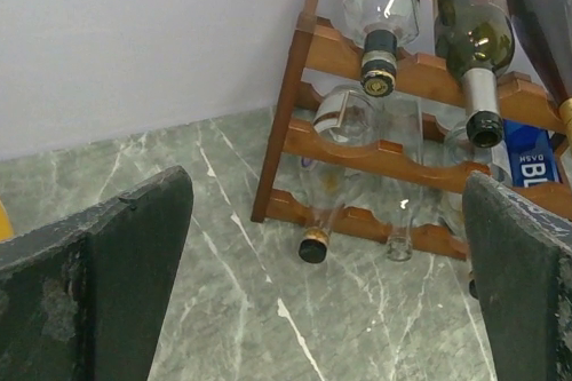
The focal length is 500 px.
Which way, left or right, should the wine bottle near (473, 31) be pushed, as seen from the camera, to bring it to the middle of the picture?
left
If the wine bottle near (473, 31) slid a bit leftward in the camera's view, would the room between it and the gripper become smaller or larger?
smaller
